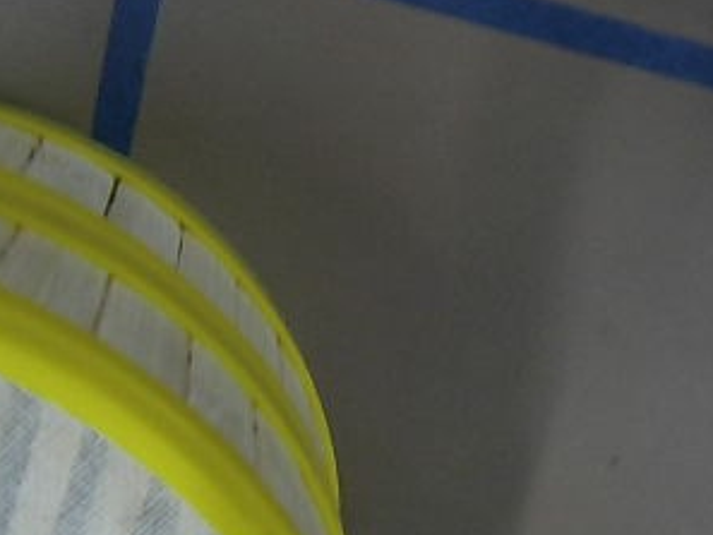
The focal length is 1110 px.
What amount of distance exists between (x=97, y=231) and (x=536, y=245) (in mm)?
122

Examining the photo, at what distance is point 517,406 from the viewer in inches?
11.87

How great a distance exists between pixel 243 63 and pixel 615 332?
0.121 metres

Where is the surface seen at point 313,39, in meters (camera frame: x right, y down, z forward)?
(-0.010, -0.054, 0.268)

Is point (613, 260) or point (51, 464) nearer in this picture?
point (51, 464)

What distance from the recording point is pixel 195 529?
204 millimetres

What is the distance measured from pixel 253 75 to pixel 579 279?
3.94 inches

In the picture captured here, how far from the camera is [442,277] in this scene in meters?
0.288

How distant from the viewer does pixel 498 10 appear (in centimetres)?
27.0

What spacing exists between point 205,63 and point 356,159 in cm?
4.3

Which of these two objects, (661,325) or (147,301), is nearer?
(147,301)

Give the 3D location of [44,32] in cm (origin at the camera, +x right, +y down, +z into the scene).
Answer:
(-7.2, -5.4, 26.1)

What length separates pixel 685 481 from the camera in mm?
314

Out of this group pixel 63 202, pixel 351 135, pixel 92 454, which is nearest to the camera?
pixel 92 454

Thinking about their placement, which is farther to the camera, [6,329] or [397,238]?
[397,238]

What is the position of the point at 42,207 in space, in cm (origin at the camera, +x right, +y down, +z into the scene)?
(-5.9, -1.1, 21.0)

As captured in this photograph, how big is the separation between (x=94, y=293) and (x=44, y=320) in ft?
0.073

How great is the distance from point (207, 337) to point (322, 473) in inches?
2.03

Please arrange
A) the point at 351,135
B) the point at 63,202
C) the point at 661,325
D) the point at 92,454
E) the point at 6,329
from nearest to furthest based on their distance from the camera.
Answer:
the point at 6,329 → the point at 92,454 → the point at 63,202 → the point at 351,135 → the point at 661,325

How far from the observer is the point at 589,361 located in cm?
30.0

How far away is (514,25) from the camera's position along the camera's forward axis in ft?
0.891

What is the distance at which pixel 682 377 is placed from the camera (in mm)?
305

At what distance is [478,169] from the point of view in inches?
11.07
